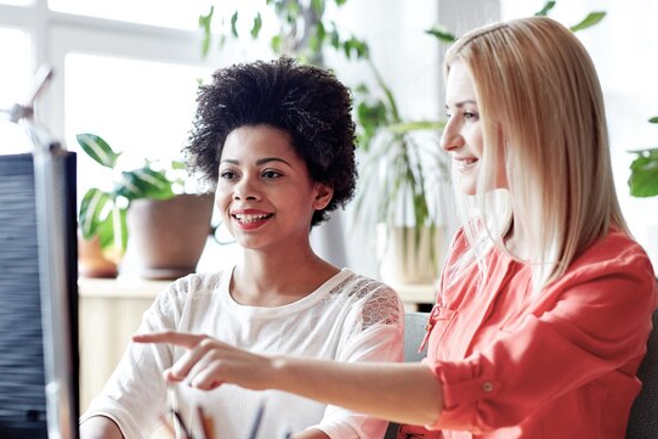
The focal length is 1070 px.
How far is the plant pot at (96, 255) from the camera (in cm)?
349.8
